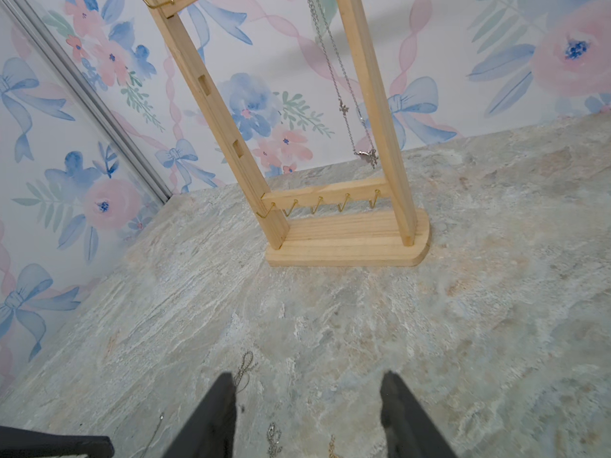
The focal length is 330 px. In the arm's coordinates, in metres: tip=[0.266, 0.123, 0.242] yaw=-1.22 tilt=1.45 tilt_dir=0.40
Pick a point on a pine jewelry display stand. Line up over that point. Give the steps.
Pine jewelry display stand: at (346, 239)
Going straight down, the gripper lands: below the picture
Error right in the picture ~ -0.044 m
Error up in the picture ~ 0.319 m
Picture right, in the arm's axes = (cos(yaw), sin(yaw)) = (cos(-1.22), sin(-1.22)) = (0.344, -0.939)
Picture up, in the arm's axes = (-sin(yaw), cos(yaw)) = (0.939, 0.344)
Move = error right * picture right + error up * picture up = -0.044 * (0.344, -0.939) + 0.319 * (0.939, 0.344) = (0.284, 0.151) m
Target = tip + move = (0.266, 0.123) + (0.284, 0.151) = (0.550, 0.274) m
Length of the move = sqrt(0.284**2 + 0.151**2) = 0.322 m
Lined up before the move (within 0.02 m)? 0.322 >= 0.02, so no
